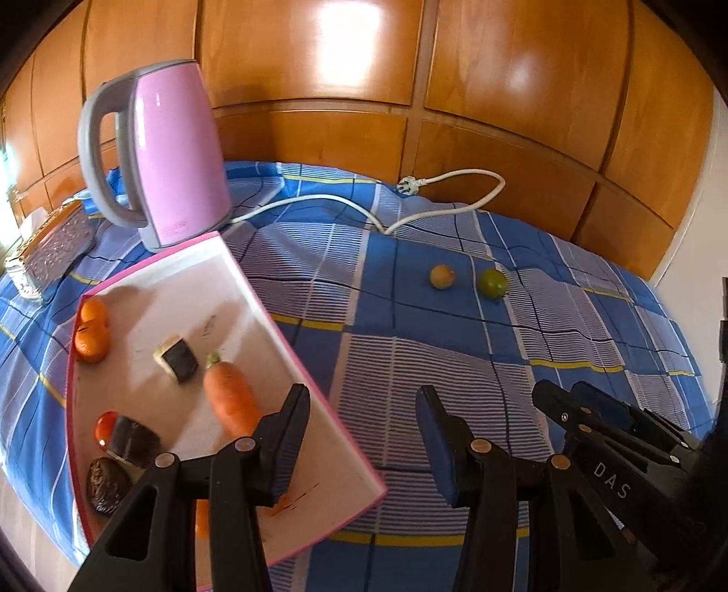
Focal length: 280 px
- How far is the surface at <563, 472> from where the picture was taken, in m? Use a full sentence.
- From the viewpoint of this photo, the surface at <563, 472> is 0.057 meters away.
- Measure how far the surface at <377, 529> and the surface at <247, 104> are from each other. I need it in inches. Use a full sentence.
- Taking depth into account, the surface at <377, 529> and the surface at <247, 104> are 22.4 inches apart.
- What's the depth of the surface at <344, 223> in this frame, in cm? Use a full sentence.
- The range from the camera to the surface at <344, 223> is 32.6 centimeters.
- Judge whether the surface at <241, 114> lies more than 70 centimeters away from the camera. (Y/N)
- N
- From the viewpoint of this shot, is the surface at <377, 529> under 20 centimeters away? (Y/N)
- Y
